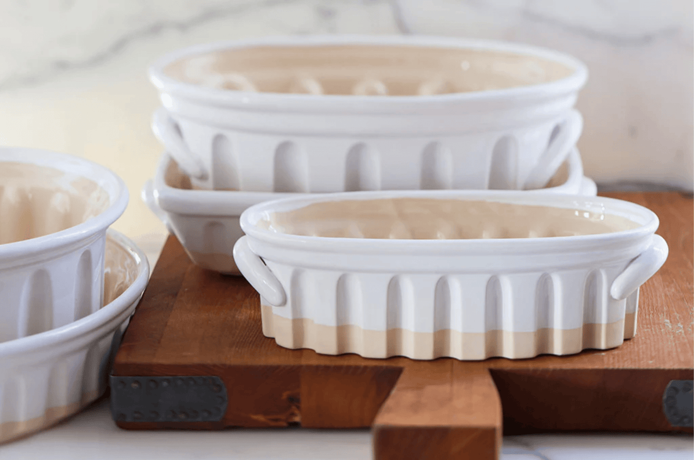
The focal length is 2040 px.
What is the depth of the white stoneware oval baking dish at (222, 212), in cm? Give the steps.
Edges: (141, 198), (595, 193)
Real size ≈ 32.4 cm
Size in the image = √((595 − 141)² + (198 − 193)²) = 454 px
Distance = focal length × real size ÷ size in the image = 2040 × 32.4 ÷ 454 = 145.6 cm
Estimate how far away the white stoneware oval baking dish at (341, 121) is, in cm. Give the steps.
Edges: (154, 113), (580, 113)
Real size ≈ 30.0 cm
Size in the image = 580 − 154 = 426 px
Distance = focal length × real size ÷ size in the image = 2040 × 30.0 ÷ 426 = 143.7 cm
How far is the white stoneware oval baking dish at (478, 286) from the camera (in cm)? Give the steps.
Edges: (233, 257), (666, 257)
Real size ≈ 27.9 cm
Size in the image = 666 − 233 = 433 px
Distance = focal length × real size ÷ size in the image = 2040 × 27.9 ÷ 433 = 131.4 cm
